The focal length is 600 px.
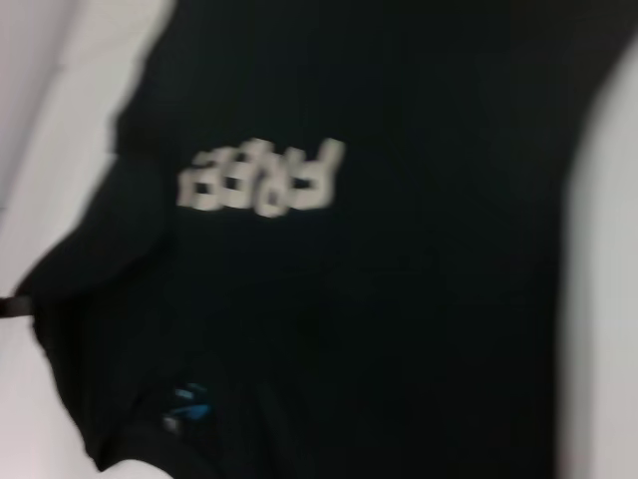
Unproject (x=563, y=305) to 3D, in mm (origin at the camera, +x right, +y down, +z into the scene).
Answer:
(99, 27, 254)

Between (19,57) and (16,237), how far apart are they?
305 mm

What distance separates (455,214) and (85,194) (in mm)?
494

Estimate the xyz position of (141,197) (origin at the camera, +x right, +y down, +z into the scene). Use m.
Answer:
(-0.168, -0.040, 0.552)

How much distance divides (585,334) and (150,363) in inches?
12.69

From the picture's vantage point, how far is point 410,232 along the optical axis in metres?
0.32

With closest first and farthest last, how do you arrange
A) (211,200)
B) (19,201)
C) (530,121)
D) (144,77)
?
(530,121) → (211,200) → (144,77) → (19,201)

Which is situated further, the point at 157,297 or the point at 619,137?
the point at 157,297

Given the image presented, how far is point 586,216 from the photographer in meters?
0.26

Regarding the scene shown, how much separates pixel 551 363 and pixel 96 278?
42.7 centimetres

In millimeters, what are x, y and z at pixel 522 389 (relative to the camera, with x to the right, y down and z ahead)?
(83, 62, 254)

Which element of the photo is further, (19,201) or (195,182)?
(19,201)

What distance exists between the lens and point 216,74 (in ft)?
1.77

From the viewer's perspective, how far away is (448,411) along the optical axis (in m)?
0.28

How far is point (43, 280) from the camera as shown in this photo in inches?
23.34

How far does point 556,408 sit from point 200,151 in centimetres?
36.1

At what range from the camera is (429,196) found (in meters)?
0.32

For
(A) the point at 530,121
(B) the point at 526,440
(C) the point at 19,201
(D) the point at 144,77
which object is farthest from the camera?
(C) the point at 19,201

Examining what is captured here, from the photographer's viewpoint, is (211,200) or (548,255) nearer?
(548,255)

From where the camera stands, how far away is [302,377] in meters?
0.34

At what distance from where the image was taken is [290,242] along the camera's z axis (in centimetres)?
39.0

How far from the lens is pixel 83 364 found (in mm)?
525

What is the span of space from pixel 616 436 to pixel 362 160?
205mm
